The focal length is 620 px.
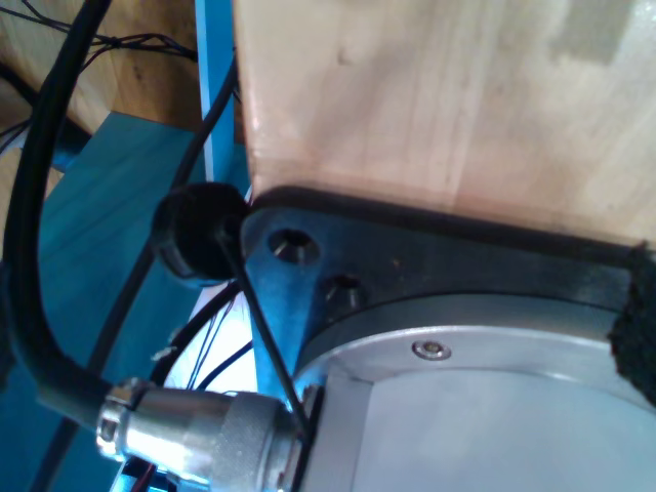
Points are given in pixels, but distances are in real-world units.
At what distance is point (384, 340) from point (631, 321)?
50 millimetres

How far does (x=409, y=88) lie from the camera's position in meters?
0.105

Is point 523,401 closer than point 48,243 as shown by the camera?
Yes

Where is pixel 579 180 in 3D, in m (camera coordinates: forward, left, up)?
(0.112, -0.045, 0.012)

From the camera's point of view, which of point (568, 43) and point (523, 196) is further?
point (523, 196)

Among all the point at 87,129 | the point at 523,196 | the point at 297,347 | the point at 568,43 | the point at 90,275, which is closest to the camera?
the point at 568,43

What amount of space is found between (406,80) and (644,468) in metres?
0.088

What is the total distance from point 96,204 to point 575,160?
985 millimetres

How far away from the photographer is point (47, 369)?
169 millimetres

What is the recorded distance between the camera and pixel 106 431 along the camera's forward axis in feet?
0.504

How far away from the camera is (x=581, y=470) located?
11.9 centimetres

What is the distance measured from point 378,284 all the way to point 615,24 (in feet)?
0.222

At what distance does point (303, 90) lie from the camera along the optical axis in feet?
0.360

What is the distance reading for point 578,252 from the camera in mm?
120

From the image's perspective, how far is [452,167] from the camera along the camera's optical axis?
0.115 metres

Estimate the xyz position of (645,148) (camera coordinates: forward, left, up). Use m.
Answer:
(0.104, -0.053, 0.017)

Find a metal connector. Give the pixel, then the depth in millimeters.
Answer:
[196,432], 149 millimeters

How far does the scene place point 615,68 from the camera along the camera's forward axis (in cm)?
9.5

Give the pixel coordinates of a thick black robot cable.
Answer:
[31,257]
